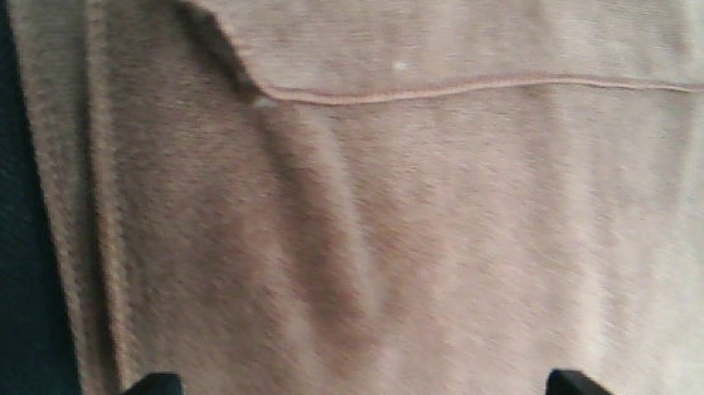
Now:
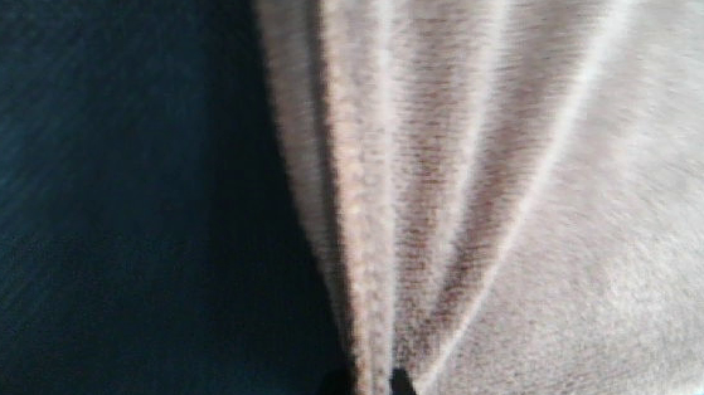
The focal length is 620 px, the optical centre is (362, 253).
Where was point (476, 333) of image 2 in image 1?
out of view
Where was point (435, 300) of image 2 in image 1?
out of view
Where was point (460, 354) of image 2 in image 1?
out of view
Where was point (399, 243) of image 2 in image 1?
out of view
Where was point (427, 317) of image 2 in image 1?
out of view
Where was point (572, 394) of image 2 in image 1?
out of view
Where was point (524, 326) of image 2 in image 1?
out of view
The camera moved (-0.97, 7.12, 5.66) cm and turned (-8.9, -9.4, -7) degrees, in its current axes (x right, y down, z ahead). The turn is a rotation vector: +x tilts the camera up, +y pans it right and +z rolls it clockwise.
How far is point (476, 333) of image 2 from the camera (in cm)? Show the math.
In image 1: out of view, so can't triangulate
Estimated depth ≈ 13.8 cm
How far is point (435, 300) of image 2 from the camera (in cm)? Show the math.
In image 1: out of view, so can't triangulate
Estimated depth ≈ 12.9 cm
